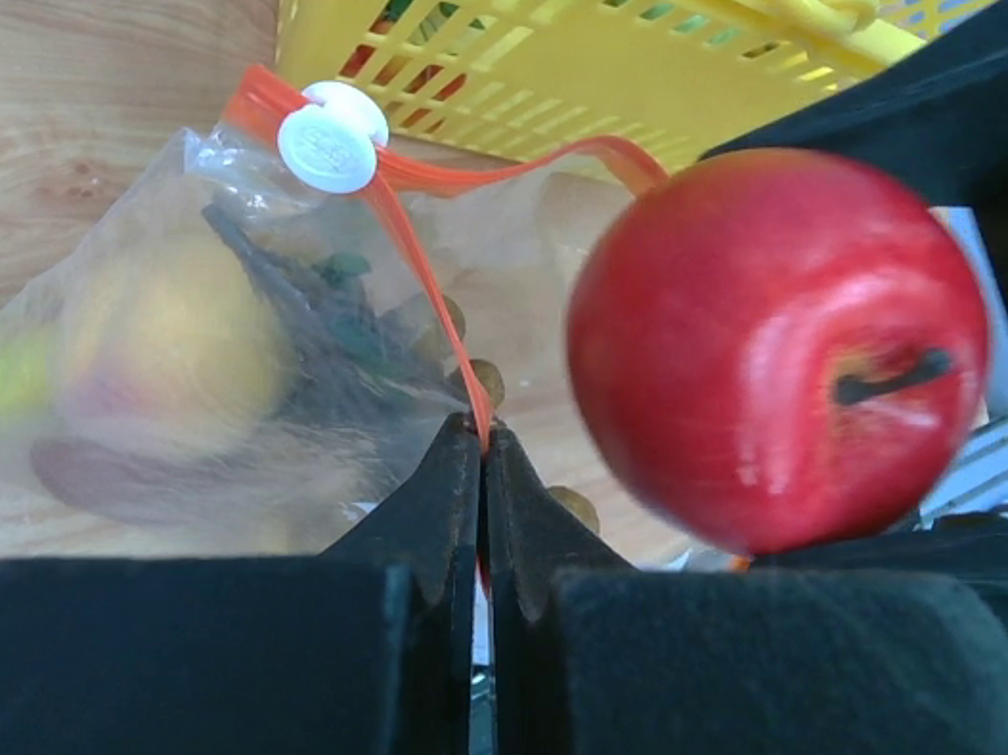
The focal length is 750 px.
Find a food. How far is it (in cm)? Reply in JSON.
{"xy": [777, 322], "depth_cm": 11.6}
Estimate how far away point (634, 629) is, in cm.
3.3
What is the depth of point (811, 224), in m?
0.12
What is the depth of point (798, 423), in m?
0.12
